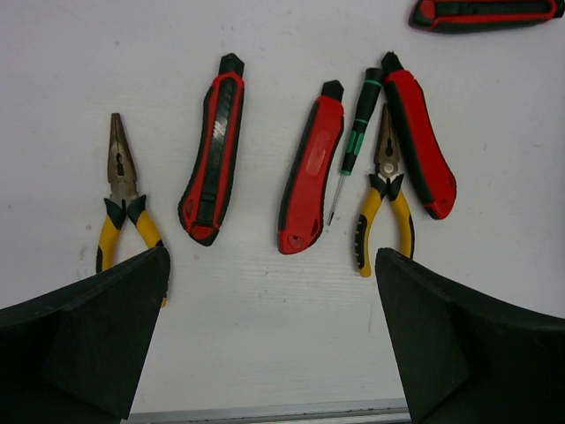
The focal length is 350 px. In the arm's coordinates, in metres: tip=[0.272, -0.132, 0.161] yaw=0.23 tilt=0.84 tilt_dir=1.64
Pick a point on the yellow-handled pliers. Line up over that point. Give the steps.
Yellow-handled pliers: at (387, 180)
Where the gripper would land: (246, 225)
Error right in the picture: about 0.130 m
Error up in the picture: about 0.041 m
Picture right, in the arm's axes = (cos(yaw), sin(yaw)) = (cos(0.23), sin(0.23)) = (0.974, 0.228)
Picture up, in the arm's axes = (-sin(yaw), cos(yaw)) = (-0.228, 0.974)
Move = error right * picture right + error up * picture up = 0.130 * (0.974, 0.228) + 0.041 * (-0.228, 0.974) = (0.117, 0.070) m
New position = tip + move = (0.272, -0.132) + (0.117, 0.070) = (0.389, -0.062) m
Length of the move = sqrt(0.117^2 + 0.070^2) = 0.136 m
Lined up before moving (within 0.02 m)? 0.136 >= 0.02, so no
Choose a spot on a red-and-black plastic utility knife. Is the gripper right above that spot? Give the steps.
Red-and-black plastic utility knife: at (203, 205)
Where the gripper would land: (246, 225)
Error right in the picture: about -0.036 m
Error up in the picture: about 0.019 m
Picture right, in the arm's axes = (cos(yaw), sin(yaw)) = (cos(0.23), sin(0.23)) = (0.974, 0.228)
Picture up, in the arm's axes = (-sin(yaw), cos(yaw)) = (-0.228, 0.974)
Move = error right * picture right + error up * picture up = -0.036 * (0.974, 0.228) + 0.019 * (-0.228, 0.974) = (-0.039, 0.010) m
New position = tip + move = (0.272, -0.132) + (-0.039, 0.010) = (0.233, -0.122) m
Length of the move = sqrt((-0.039)^2 + 0.010^2) = 0.040 m
Lined up (within 0.02 m)? 0.040 >= 0.02, so no
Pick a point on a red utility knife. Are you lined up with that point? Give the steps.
Red utility knife: at (301, 215)
Where the gripper would land: (246, 225)
Error right in the picture: about 0.046 m
Error up in the picture: about 0.009 m
Picture right, in the arm's axes = (cos(yaw), sin(yaw)) = (cos(0.23), sin(0.23)) = (0.974, 0.228)
Picture up, in the arm's axes = (-sin(yaw), cos(yaw)) = (-0.228, 0.974)
Move = error right * picture right + error up * picture up = 0.046 * (0.974, 0.228) + 0.009 * (-0.228, 0.974) = (0.043, 0.019) m
New position = tip + move = (0.272, -0.132) + (0.043, 0.019) = (0.315, -0.113) m
Length of the move = sqrt(0.043^2 + 0.019^2) = 0.047 m
Lined up (within 0.02 m)? 0.047 >= 0.02, so no
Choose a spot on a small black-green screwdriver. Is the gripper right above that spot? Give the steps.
Small black-green screwdriver: at (373, 83)
Where the gripper would land: (246, 225)
Error right in the picture: about 0.113 m
Error up in the picture: about 0.126 m
Picture right, in the arm's axes = (cos(yaw), sin(yaw)) = (cos(0.23), sin(0.23)) = (0.974, 0.228)
Picture up, in the arm's axes = (-sin(yaw), cos(yaw)) = (-0.228, 0.974)
Move = error right * picture right + error up * picture up = 0.113 * (0.974, 0.228) + 0.126 * (-0.228, 0.974) = (0.081, 0.148) m
New position = tip + move = (0.272, -0.132) + (0.081, 0.148) = (0.353, 0.016) m
Length of the move = sqrt(0.081^2 + 0.148^2) = 0.169 m
Lined up (within 0.02 m)? 0.169 >= 0.02, so no
